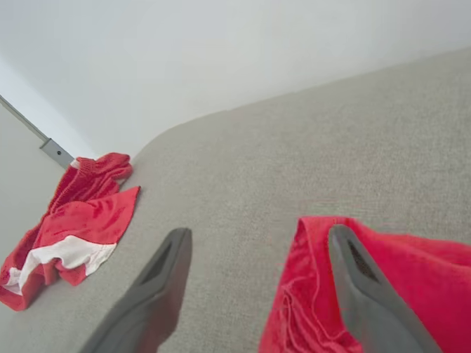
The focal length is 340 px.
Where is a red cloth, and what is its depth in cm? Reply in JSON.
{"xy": [67, 245], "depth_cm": 37.6}
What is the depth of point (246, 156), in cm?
34.2
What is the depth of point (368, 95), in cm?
30.1
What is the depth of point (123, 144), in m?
1.01
